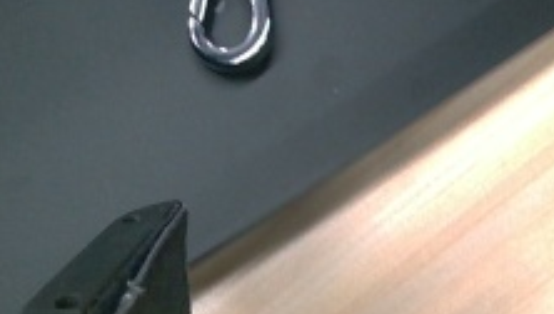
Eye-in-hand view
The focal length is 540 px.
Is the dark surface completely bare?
No, a shiny metal hook is lying on it.
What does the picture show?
A shiny silver snap hook, partly cut off by the top edge, lies on a dark grey surface beside light wood, with a black gripper part at the lower left.
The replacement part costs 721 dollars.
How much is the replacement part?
721 dollars
Now find how far the silver snap hook located at 225,6 is from the spot at pixel 365,115. Measure in metres.
0.051
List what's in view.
A silver snap hook, a dark grey surface, light wood and part of a black gripper.
